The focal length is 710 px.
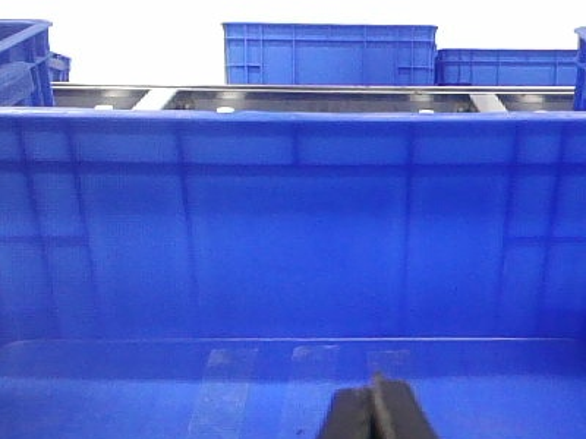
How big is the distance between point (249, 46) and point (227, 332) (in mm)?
882

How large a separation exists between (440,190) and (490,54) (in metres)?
1.100

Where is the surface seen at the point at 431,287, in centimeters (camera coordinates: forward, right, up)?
(45.5, 8.9, -4.4)

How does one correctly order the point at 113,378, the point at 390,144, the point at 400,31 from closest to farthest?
the point at 390,144 → the point at 113,378 → the point at 400,31

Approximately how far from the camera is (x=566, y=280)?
0.443 meters

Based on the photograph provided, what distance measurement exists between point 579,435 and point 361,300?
0.155 m

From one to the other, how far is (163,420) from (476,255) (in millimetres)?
212

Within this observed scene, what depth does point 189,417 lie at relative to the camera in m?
0.419

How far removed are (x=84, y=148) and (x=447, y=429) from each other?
0.266 metres

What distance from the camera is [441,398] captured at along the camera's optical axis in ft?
1.381

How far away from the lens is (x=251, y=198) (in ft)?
1.447

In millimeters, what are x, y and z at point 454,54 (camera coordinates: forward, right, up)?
(1444, 328, 334)

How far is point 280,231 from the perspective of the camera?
44.9 cm

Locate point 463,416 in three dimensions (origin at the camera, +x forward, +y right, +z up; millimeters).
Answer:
(406, 99, -115)

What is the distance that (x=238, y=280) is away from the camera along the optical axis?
465 mm

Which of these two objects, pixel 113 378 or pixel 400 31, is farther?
pixel 400 31

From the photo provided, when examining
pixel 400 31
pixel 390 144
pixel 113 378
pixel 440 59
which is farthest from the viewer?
pixel 440 59

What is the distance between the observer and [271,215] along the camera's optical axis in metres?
0.445

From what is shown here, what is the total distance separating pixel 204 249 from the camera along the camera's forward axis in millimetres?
458

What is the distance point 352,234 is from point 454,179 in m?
0.072

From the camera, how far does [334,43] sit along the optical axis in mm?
1265

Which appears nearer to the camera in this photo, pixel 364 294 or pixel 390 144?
pixel 390 144

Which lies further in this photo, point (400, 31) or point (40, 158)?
point (400, 31)
